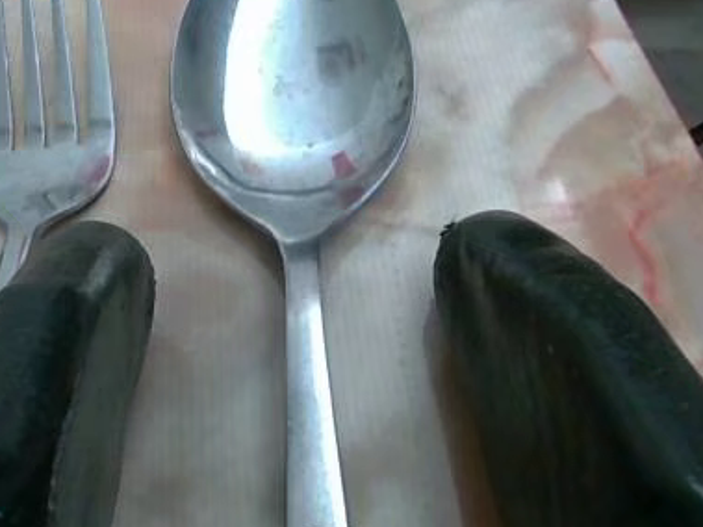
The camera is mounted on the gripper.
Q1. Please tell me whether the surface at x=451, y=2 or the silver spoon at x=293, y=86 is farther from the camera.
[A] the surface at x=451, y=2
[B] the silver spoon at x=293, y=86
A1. [A] the surface at x=451, y=2

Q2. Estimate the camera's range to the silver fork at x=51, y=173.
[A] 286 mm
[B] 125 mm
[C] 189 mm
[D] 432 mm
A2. [B] 125 mm

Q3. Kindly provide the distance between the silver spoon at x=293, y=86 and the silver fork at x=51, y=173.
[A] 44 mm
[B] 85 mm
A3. [A] 44 mm

